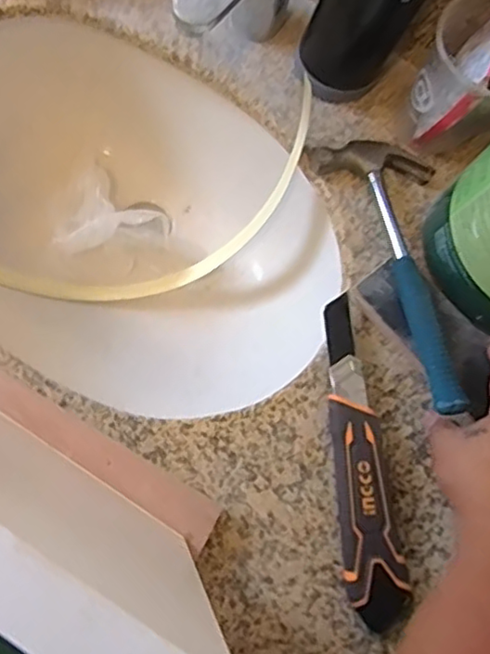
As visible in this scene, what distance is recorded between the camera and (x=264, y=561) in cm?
49.1

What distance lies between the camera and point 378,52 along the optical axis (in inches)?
21.41

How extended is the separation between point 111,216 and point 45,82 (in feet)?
0.633

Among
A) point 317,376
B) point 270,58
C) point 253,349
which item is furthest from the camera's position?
point 253,349

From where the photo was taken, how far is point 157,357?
2.283 ft

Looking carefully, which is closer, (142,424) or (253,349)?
(142,424)

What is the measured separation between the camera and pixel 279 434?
1.692 feet

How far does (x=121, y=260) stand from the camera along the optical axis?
699 mm

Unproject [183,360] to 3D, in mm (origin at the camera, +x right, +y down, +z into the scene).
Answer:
(-71, 36, 694)

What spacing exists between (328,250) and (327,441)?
0.755 ft

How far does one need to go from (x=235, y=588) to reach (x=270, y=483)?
8.1 cm

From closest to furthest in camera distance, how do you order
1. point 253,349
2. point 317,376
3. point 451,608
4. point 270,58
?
1. point 451,608
2. point 317,376
3. point 270,58
4. point 253,349

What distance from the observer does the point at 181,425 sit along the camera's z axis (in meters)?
0.503

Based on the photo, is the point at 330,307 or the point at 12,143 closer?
the point at 330,307

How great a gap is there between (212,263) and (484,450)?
0.330 m

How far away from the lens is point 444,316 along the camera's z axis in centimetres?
54.0

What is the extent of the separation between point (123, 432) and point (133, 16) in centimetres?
40.1

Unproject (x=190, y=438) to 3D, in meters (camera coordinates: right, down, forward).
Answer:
(-0.045, 0.088, 0.502)

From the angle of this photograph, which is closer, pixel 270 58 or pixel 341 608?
pixel 341 608

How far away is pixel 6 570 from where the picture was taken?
0.164 meters

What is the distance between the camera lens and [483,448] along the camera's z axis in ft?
1.490

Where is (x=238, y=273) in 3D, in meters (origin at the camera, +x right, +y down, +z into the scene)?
(-0.010, -0.063, 0.723)

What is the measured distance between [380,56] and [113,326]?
0.384m
